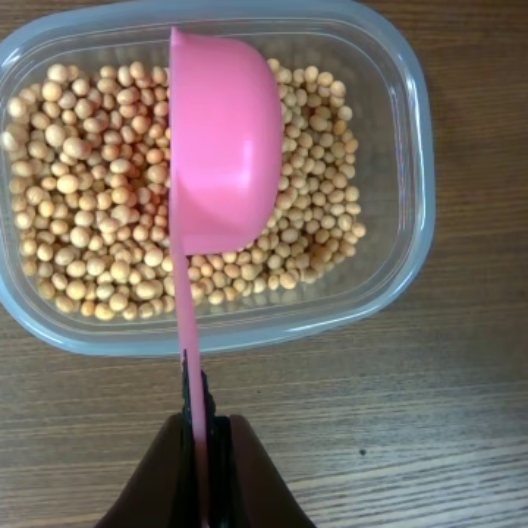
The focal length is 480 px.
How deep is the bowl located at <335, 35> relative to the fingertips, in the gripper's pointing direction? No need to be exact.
12 centimeters
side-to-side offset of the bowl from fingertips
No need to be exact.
5 centimeters to the right
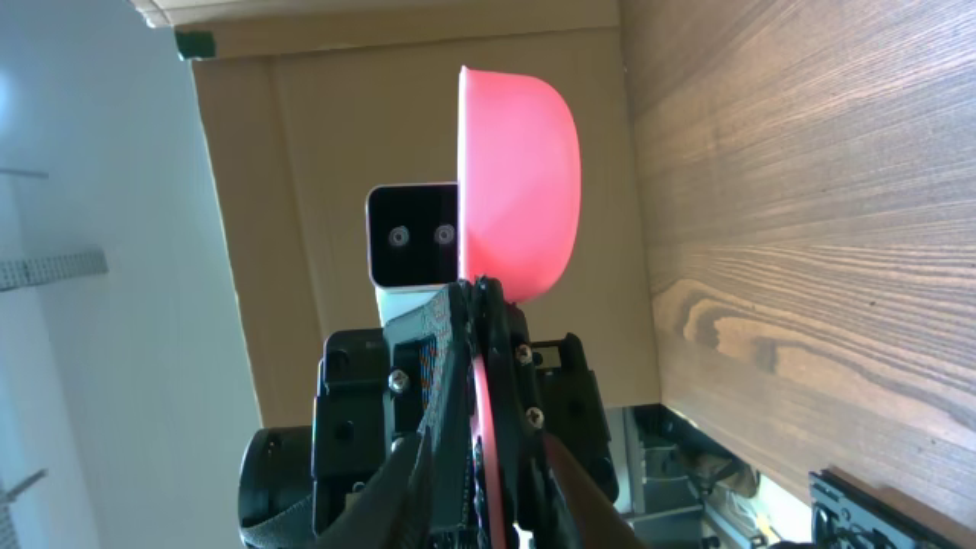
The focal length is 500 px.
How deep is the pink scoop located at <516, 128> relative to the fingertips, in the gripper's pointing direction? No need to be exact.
6 centimeters
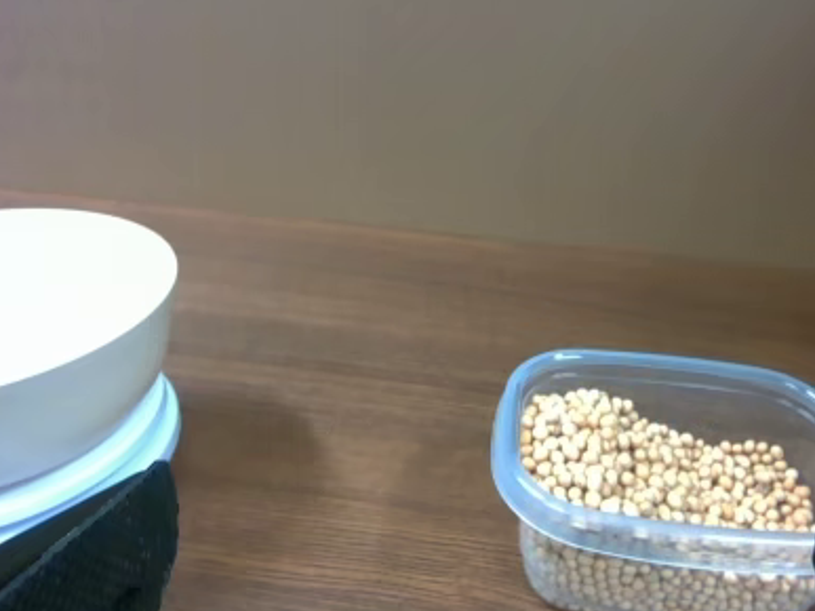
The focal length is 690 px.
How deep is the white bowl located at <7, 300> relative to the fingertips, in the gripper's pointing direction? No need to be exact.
24 centimeters
